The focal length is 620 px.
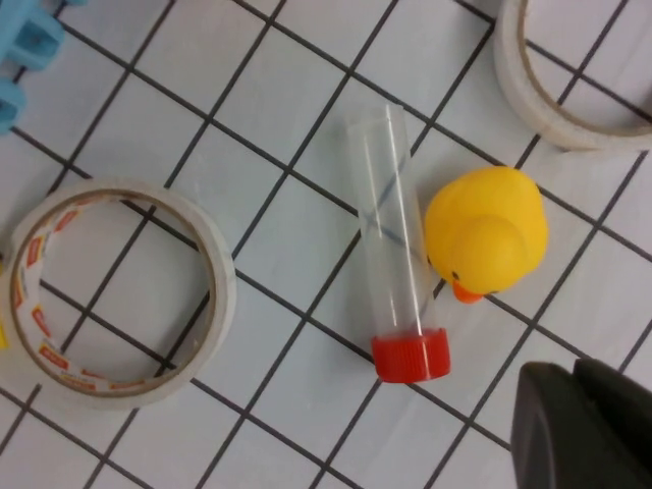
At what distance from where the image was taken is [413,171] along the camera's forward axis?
25.5cm

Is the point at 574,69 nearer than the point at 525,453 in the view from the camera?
No

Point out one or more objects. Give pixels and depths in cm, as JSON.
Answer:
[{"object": "tube", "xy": [392, 256], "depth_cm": 23.7}]

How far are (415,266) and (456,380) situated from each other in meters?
0.052

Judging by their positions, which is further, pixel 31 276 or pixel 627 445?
pixel 31 276

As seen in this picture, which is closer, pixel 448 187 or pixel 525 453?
pixel 525 453

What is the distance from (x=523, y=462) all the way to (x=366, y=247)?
0.140 m

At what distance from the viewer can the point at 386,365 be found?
23.1 cm

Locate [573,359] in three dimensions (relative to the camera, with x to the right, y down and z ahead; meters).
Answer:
(0.098, 0.043, 0.249)

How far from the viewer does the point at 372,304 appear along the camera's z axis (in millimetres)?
241

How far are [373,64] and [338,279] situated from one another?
90 millimetres

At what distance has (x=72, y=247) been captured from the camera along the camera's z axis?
0.259 metres

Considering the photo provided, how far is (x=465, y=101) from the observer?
256 mm

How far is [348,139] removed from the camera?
251mm

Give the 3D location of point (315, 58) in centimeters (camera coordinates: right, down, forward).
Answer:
(-0.5, -8.0, 25.9)

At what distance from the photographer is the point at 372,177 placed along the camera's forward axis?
23.9 cm

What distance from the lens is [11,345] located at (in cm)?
24.3

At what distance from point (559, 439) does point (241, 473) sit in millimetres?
192
